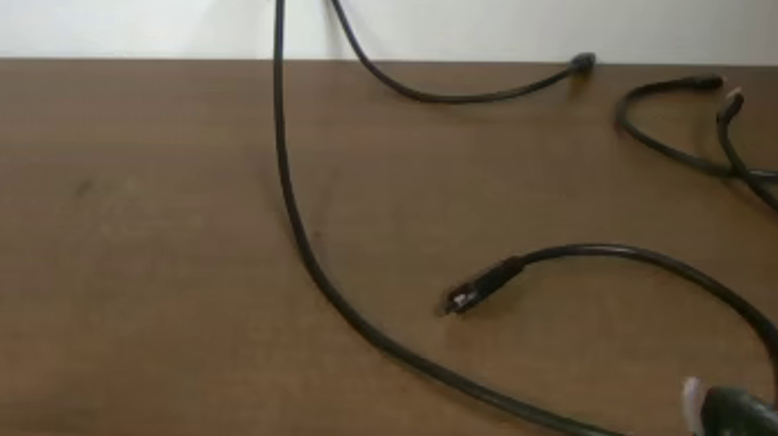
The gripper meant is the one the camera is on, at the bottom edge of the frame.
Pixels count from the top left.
**In the direction the gripper is pointing, how far off is the small plug at (491, 281)?**
Approx. 23.4cm

**How far left or right of the fingertips is the small plug at (491, 281)?**
7.3cm to the right

